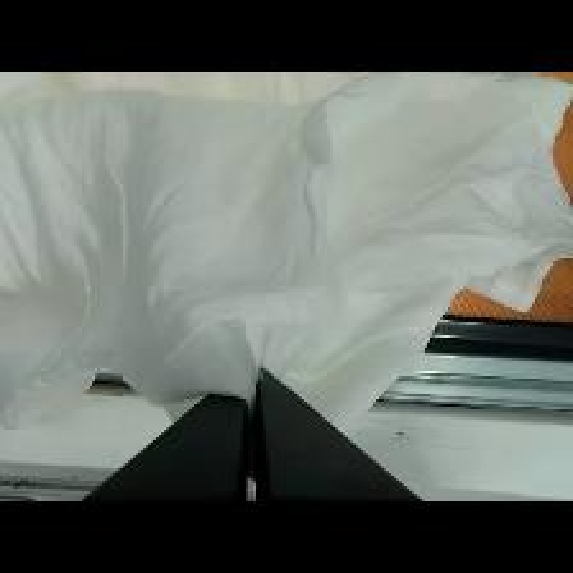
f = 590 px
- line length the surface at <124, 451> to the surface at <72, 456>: 4.2 cm
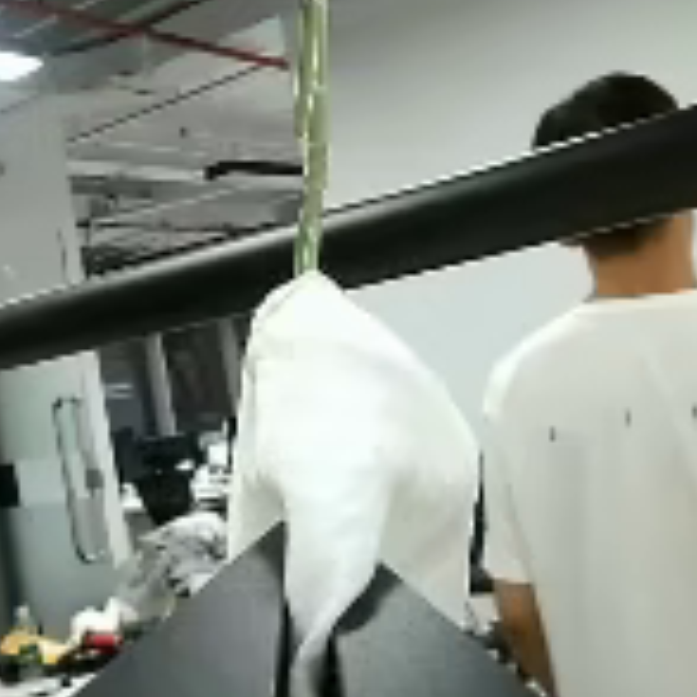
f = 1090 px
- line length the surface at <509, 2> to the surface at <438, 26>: 28.5 cm
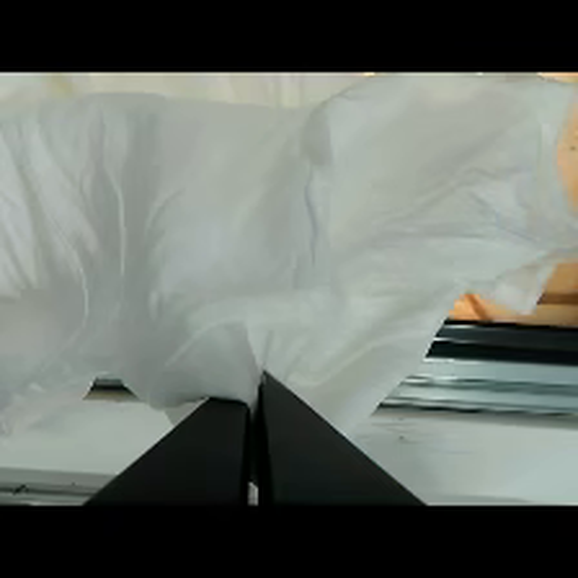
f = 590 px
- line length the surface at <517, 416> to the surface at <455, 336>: 7.8 cm
